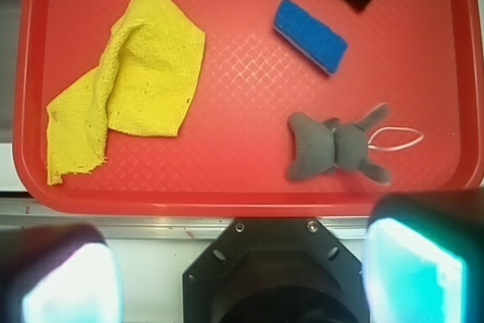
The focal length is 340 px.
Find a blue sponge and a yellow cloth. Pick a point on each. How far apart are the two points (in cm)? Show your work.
Blue sponge: pixel (310, 34), depth: about 28.2 cm
Yellow cloth: pixel (131, 81), depth: about 29.1 cm
Difference across the image: about 15.9 cm
Depth difference = 29.1 - 28.2 = 0.9 cm
Distance = sqrt(difference across the image^2 + depth difference^2) = sqrt(15.9^2 + 0.9^2) = 15.9 cm
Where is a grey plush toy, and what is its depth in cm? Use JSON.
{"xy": [336, 146], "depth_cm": 26.5}
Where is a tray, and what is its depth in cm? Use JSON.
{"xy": [243, 196], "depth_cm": 28.7}
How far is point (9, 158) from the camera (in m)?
0.29
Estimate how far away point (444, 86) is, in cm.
30.2
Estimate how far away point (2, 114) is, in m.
0.30
